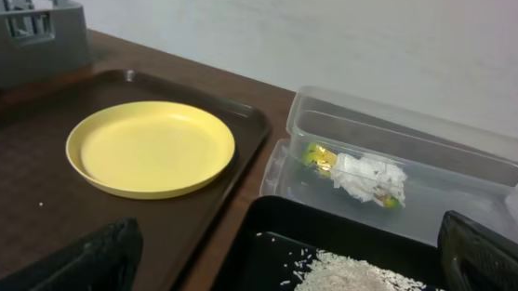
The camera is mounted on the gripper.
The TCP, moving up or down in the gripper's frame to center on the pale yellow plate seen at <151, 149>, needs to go 4.1 inches down.
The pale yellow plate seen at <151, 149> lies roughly 12.7 inches from the fingertips.
